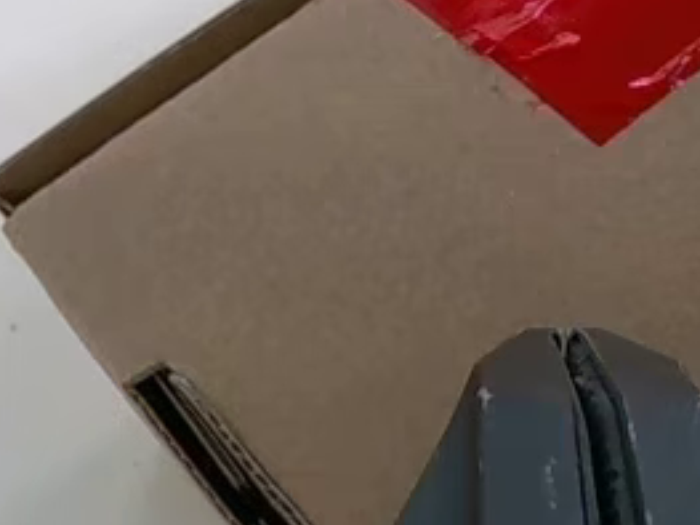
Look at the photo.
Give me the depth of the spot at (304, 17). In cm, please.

~13.3 cm

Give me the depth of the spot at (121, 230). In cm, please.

~12.2 cm

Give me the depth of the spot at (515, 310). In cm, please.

~10.8 cm

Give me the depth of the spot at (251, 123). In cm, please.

~12.6 cm

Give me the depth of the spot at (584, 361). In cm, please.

~8.8 cm

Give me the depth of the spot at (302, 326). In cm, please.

~11.1 cm

